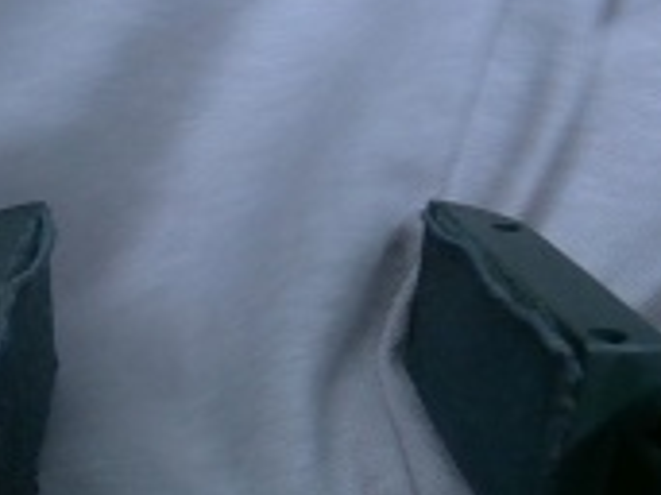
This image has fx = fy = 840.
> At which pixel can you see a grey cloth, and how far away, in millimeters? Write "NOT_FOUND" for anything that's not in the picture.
229,121, 121mm
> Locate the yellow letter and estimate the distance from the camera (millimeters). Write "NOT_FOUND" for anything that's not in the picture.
NOT_FOUND
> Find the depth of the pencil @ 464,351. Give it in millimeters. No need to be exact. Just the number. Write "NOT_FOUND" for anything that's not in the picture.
NOT_FOUND
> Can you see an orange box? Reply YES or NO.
NO.
